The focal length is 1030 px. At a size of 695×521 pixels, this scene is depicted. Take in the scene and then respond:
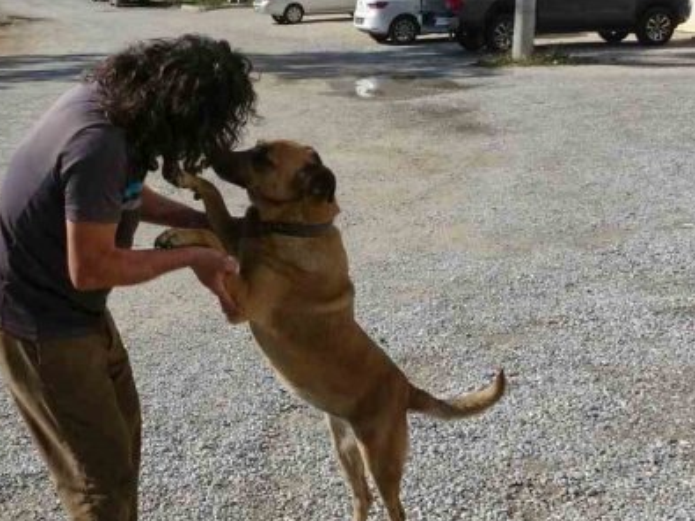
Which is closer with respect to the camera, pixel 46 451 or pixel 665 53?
pixel 46 451

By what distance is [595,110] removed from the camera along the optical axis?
1252 centimetres

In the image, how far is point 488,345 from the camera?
5.28 metres

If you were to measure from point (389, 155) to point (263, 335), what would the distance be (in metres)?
7.25

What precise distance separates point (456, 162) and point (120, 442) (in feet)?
24.2

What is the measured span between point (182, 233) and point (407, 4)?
2002 cm

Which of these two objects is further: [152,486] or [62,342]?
[152,486]

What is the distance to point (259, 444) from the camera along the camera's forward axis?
4.18 m

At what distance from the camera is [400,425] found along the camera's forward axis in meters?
3.17

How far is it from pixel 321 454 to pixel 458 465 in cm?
54

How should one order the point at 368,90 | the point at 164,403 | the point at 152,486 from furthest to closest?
the point at 368,90
the point at 164,403
the point at 152,486

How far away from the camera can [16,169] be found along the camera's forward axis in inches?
99.1

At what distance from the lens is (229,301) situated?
2.80m

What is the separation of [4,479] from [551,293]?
3.47 m

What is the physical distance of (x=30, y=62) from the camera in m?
21.0

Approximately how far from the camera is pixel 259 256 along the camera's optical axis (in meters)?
3.00

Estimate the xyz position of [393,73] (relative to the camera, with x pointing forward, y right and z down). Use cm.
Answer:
(1689, 71, -302)

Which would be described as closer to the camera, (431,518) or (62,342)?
(62,342)

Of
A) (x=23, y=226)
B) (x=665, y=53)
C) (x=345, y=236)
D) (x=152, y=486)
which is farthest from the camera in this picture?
(x=665, y=53)

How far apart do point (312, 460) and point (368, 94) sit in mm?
10918

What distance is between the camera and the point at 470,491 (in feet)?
12.6

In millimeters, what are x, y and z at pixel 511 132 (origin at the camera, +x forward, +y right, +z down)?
(11225, 1710, -1345)

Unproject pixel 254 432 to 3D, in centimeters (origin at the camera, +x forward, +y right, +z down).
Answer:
(430, -40, 73)
